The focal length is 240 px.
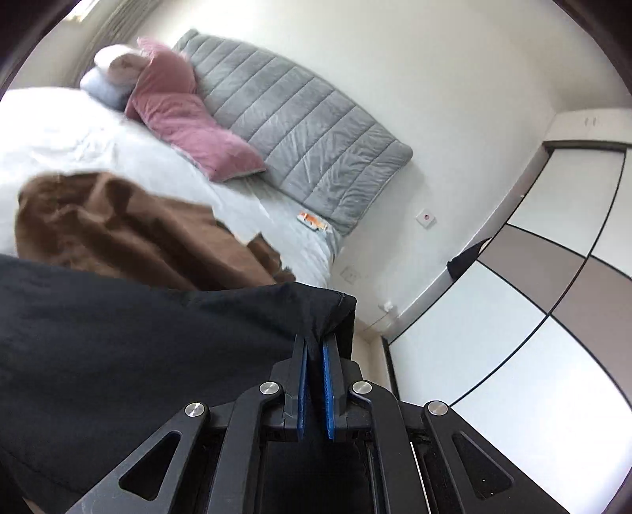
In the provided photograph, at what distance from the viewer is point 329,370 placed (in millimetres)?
86

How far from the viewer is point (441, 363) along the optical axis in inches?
40.18

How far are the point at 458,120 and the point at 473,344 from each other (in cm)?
128.8

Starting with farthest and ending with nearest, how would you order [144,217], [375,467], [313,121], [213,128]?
[313,121]
[213,128]
[144,217]
[375,467]

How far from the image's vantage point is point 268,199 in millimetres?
991

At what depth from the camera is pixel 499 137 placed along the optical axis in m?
1.082

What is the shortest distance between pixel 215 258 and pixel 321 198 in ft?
3.304

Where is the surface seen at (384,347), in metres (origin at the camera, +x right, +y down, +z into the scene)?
(0.428, 0.444, 1.469)

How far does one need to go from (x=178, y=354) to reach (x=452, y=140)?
1612 mm

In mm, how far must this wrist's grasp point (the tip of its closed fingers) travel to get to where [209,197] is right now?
661

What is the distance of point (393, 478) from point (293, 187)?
1.228 metres

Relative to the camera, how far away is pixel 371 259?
1.396 m

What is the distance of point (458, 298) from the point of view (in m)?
1.226

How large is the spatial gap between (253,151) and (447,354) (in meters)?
1.321

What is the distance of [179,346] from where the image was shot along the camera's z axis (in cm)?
12.4

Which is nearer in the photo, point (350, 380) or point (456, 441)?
point (456, 441)

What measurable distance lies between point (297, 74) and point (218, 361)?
4.833 feet

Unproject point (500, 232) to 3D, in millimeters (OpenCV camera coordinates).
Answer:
(1174, -286, 1228)

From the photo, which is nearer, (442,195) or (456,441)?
(456,441)

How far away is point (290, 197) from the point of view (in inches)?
45.95

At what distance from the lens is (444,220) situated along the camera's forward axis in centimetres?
131.2

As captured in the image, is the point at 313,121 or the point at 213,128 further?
the point at 313,121

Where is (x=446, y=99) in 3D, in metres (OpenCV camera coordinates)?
(0.789, -1.080, 1.034)

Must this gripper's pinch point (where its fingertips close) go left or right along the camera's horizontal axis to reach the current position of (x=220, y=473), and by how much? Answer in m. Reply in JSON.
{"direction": "left", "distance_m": 0.024}

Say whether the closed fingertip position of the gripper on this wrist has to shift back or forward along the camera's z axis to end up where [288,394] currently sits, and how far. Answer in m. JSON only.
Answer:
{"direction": "back", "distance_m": 0.055}

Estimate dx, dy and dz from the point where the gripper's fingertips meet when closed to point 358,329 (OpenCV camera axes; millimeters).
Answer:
(270, 306, 1436)

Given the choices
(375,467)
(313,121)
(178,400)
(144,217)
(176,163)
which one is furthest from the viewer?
(313,121)
